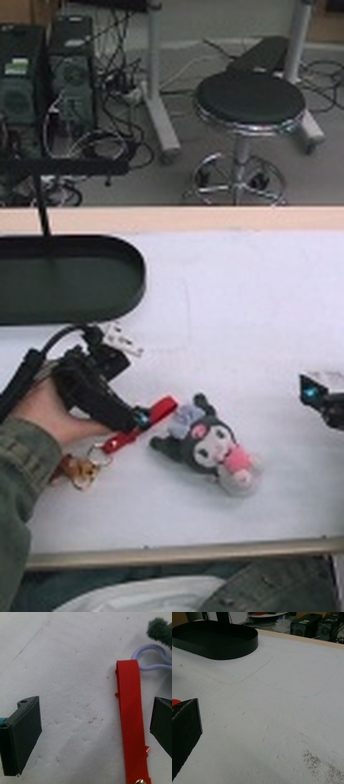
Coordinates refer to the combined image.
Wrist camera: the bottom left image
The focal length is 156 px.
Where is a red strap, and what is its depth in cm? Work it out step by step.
Location: (131, 722)
Opposite edges: (121, 723), (142, 721)
Size in pixels = sqrt((142 - 121)**2 + (723 - 721)**2) = 21 px
Actual size ~ 1.6 cm
Distance = focal length * actual size / size in pixels = 156 * 1.6 / 21 = 11.9 cm
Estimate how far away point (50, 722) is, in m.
0.128
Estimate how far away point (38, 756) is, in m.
0.120
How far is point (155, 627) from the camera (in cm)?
12.2
